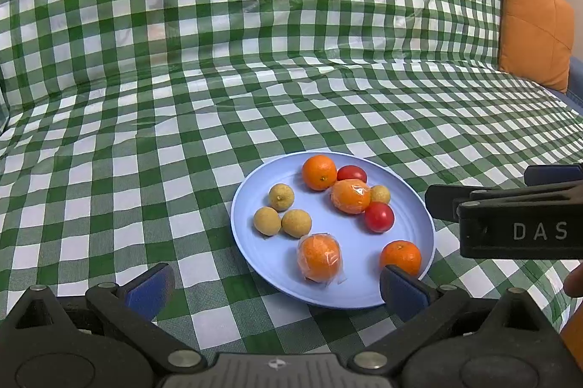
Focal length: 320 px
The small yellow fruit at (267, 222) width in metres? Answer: 0.027 m
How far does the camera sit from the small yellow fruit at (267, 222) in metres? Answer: 0.294 m
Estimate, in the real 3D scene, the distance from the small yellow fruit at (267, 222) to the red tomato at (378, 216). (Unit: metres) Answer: 0.109 m
